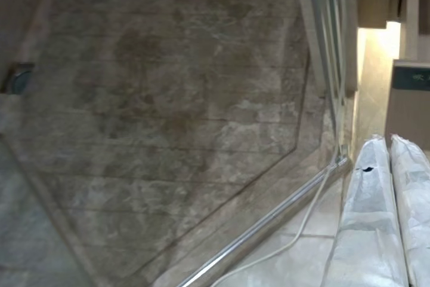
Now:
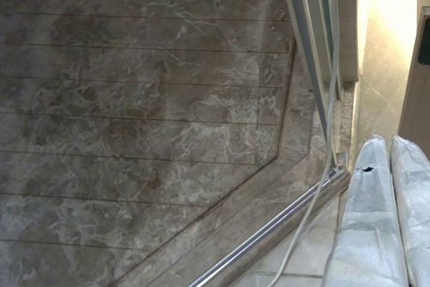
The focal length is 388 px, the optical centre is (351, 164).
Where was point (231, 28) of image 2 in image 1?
[257, 48]
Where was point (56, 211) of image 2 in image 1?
[129, 189]
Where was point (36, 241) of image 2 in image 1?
[115, 210]
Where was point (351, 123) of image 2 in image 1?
[352, 122]
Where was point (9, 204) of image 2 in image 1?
[93, 183]
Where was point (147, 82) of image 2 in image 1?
[193, 90]
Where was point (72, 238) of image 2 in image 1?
[142, 208]
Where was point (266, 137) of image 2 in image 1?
[287, 133]
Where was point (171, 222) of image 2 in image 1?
[217, 196]
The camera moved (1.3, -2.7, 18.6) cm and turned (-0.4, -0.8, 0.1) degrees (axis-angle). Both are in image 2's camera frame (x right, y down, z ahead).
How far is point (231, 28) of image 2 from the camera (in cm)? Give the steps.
Same point in image 1: (257, 48)
Lens distortion: small
With the camera's turn undone = (257, 48) rotated by (0.4, 0.8, -0.1) degrees = (262, 46)
Shift in x = 262 − 231 = 31 px
Pixels from centre = 262 − 351 = -89 px
Depth = (focal length × move right − pixels from centre × move ahead) ÷ shift = (388 × 1.3 − (-89) × 18.6) ÷ 31 = (504.4 − (-1655.4)) ÷ 31 = 2159.8 ÷ 31 = 69.7 cm
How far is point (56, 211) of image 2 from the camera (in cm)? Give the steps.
Same point in image 1: (129, 189)
Lens distortion: small
With the camera's turn undone = (129, 189) rotated by (0.4, 0.8, -0.1) degrees = (136, 186)
Shift in x = 136 − 56 = 80 px
Pixels from centre = 136 − 351 = -215 px
Depth = (focal length × move right − pixels from centre × move ahead) ÷ shift = (388 × 1.3 − (-215) × 18.6) ÷ 80 = (504.4 − (-3999)) ÷ 80 = 4503.4 ÷ 80 = 56.3 cm
